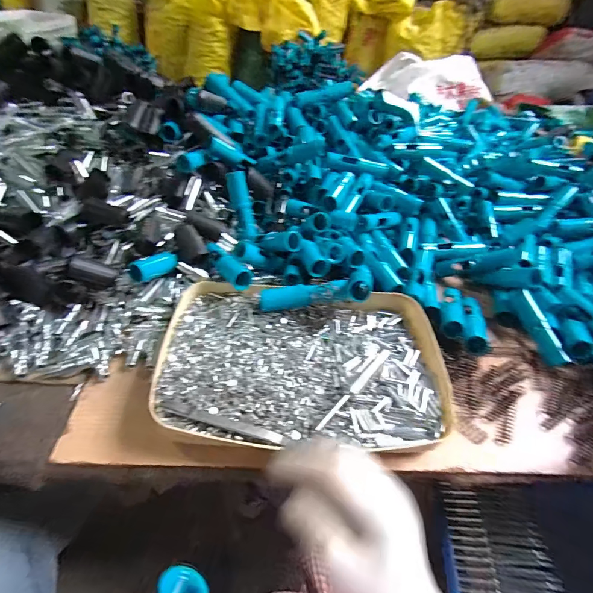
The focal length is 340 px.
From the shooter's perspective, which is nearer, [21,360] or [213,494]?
[21,360]

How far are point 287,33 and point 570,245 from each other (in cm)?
234.0

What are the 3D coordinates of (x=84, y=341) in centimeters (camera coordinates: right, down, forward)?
(-27.8, 5.9, 44.7)

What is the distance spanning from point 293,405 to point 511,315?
38.9 centimetres

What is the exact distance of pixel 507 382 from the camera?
0.459 m

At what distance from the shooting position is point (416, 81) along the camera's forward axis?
1241 millimetres

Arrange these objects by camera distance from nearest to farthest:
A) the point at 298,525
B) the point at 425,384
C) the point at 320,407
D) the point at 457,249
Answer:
the point at 298,525 < the point at 320,407 < the point at 425,384 < the point at 457,249

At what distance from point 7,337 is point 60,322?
0.058m

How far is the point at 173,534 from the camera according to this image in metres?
0.688

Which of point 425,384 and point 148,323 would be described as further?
point 148,323

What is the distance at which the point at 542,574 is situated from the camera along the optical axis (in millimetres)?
488

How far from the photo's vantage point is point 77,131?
2.079ft

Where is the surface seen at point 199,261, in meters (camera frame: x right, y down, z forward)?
(-0.147, -0.053, 0.519)

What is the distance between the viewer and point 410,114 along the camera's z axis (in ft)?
2.439

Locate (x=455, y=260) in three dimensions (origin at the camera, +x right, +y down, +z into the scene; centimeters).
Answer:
(28.6, -6.4, 61.3)

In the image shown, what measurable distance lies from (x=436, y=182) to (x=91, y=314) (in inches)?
25.69

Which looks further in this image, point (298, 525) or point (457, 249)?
point (457, 249)

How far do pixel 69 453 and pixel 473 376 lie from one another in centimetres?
49.2

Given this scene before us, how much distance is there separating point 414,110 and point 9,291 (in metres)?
0.804

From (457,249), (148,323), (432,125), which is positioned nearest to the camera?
(148,323)

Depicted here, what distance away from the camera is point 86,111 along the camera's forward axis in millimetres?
639

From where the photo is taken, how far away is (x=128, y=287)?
0.509m

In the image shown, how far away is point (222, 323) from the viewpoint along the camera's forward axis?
1.507ft
